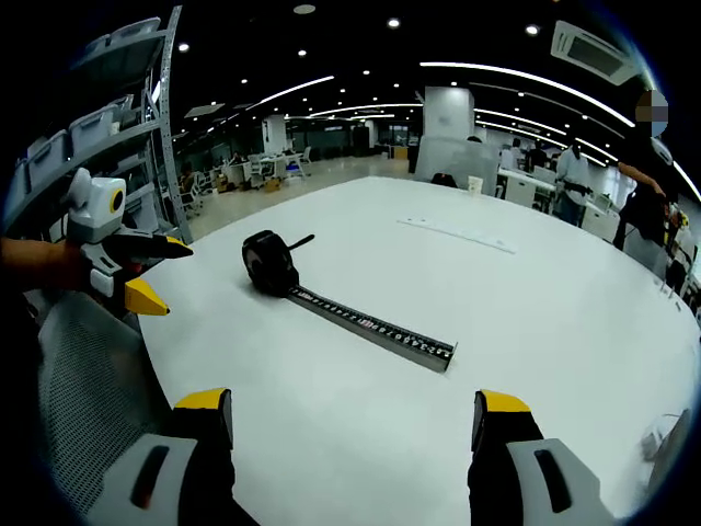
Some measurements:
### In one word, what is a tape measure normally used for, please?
Measuring

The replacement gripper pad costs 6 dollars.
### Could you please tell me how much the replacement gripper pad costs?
The replacement gripper pad costs 6 dollars.

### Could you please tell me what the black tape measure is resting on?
The black tape measure is resting on a white table.

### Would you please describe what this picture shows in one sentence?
A partly extended black tape measure lies on a white table in a large open office, with yellow-tipped gripper fingers in the foreground and people in the background.

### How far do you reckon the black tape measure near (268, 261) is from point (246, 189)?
Around 16.5 feet

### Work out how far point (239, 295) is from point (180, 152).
Around 20.5 feet

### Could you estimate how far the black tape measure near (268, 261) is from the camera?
Around 1.0 feet

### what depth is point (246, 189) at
Around 14.3 feet

